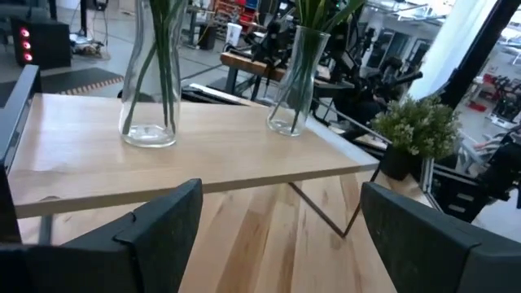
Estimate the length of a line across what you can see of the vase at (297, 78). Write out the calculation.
Physical span ≈ 14.4 cm
Opposite edges: (282, 133), (311, 29)
Apparent span = √((311 − 282)² + (133 − 29)²) = 108 px
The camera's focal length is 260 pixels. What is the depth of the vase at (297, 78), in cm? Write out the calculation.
Distance = focal length × physical span ÷ apparent span = 260 × 14.4 ÷ 108 = 34.7 cm
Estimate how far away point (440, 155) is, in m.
0.625
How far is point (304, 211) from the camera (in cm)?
48.7
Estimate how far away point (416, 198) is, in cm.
66.3
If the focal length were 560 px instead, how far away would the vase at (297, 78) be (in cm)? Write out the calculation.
Distance = focal length × physical span ÷ apparent span = 560 × 14.4 ÷ 108 = 74.7 cm
